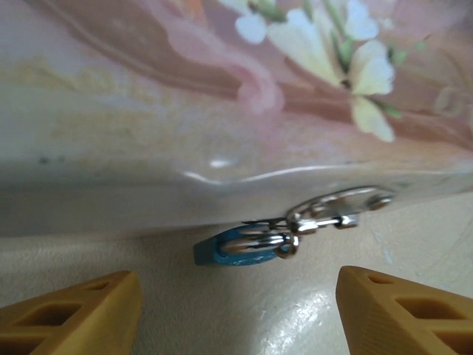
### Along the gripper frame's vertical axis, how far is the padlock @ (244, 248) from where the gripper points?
Up 1.4 cm.

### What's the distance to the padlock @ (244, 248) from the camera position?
About 8.7 cm.

